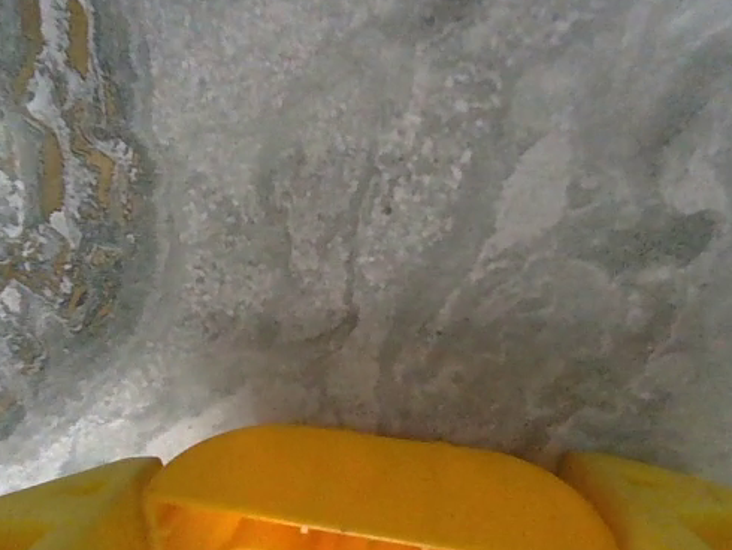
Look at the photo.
Question: Tell me if the point at (241,154) is beyond 4 centimetres from the camera. Return JSON.
Answer: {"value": true}

Question: distance camera the orange-yellow lego located at (386,501)
Give it in cm. Return JSON.
Answer: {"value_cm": 7.8}

Question: How far does the point at (281,541) lie from the point of view of this shot in cm? Return JSON.
Answer: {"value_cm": 8.3}

Question: Where along the depth axis is the point at (292,196), counting from the camera in cm? Return JSON.
Answer: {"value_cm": 8.4}

Question: Need depth of the point at (29,250) from the camera. Give it in cm. Return JSON.
Answer: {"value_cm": 9.7}

Question: How much distance separates the camera from the point at (236,278) in cm? Return JSON.
Answer: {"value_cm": 9.1}

